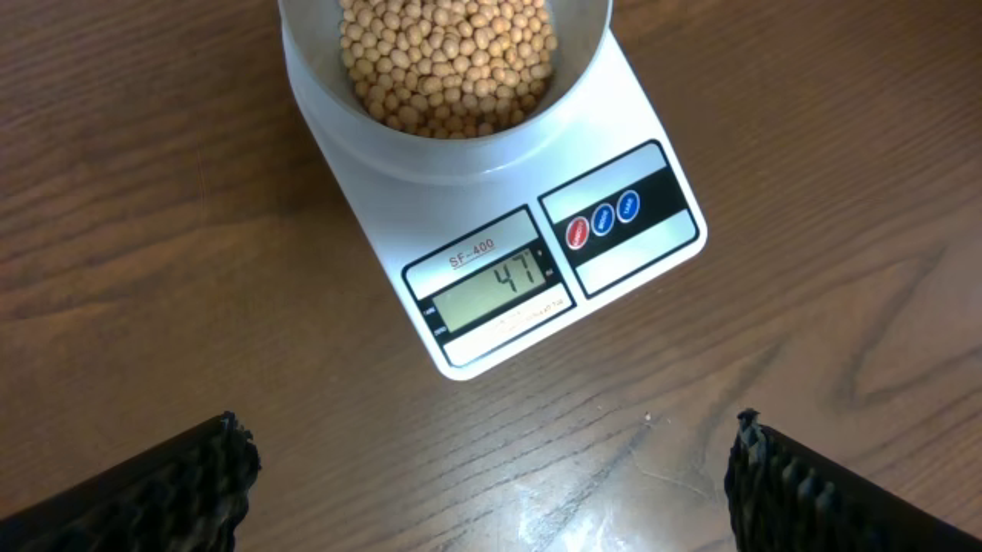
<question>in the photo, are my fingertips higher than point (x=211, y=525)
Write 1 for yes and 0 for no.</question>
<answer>1</answer>
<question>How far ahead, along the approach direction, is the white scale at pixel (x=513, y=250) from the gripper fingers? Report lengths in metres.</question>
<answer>Roughly 0.148 m</answer>
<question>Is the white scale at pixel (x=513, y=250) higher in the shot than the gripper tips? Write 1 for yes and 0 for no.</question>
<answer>1</answer>
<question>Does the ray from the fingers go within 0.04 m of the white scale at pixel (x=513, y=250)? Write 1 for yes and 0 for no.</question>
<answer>1</answer>
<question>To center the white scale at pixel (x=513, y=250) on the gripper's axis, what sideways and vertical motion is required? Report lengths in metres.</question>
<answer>0.009 m to the right / 0.021 m down</answer>
